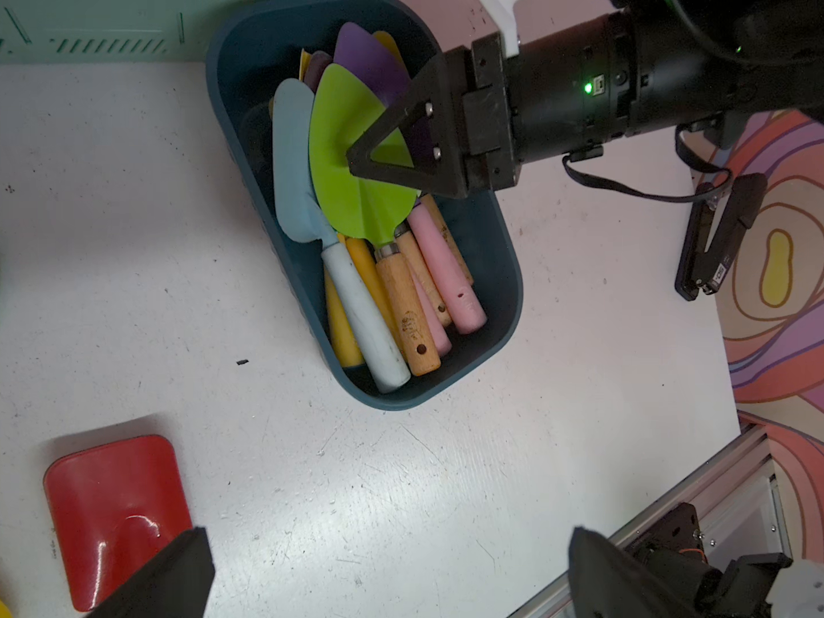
Which way, and how far, should the hand shift sideways to be centered on the red shovel at (115, 515) in inches? Round it.
=> The arm's lateral step to align the jaws with the red shovel at (115, 515) is 6 in to the left.
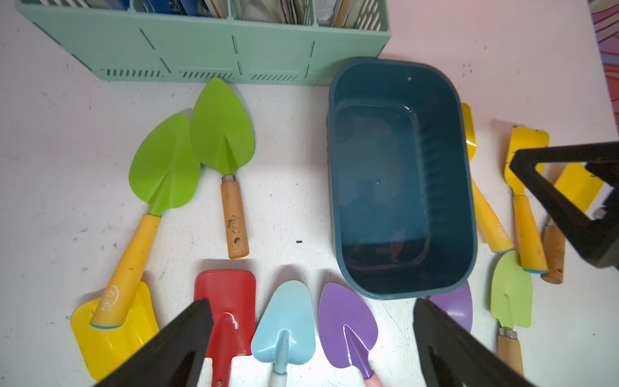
Which way, and how far, should the hand shift sideways to be centered on the red shovel at (228, 302) in inches? Round it.
=> The arm's lateral step to align the jaws with the red shovel at (228, 302) is 4 in to the left.
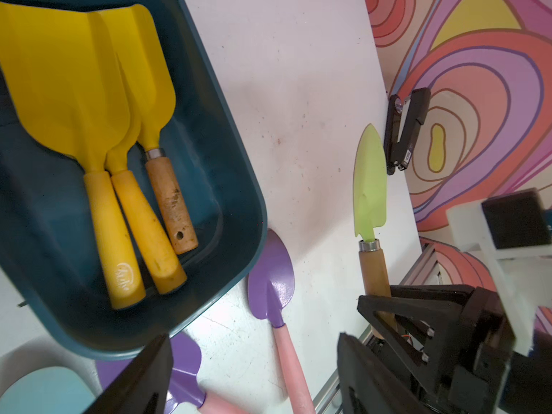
Which way, and how far, should the hand shift sideways to be centered on the lime-green shovel at (370, 179) in inches? Round it.
=> The arm's lateral step to align the jaws with the lime-green shovel at (370, 179) is 4 in to the right.
